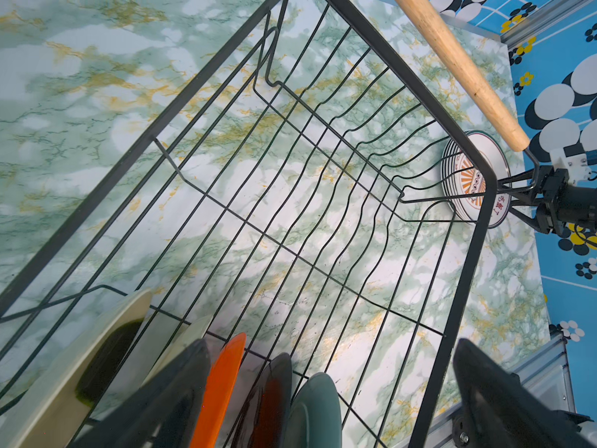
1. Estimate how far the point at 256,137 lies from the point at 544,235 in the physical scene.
about 29.4 in
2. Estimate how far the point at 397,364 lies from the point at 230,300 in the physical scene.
about 11.2 in
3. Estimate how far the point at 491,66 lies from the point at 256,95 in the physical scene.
about 22.8 in
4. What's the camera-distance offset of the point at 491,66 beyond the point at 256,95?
about 7.3 in
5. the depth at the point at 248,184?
about 13.1 in
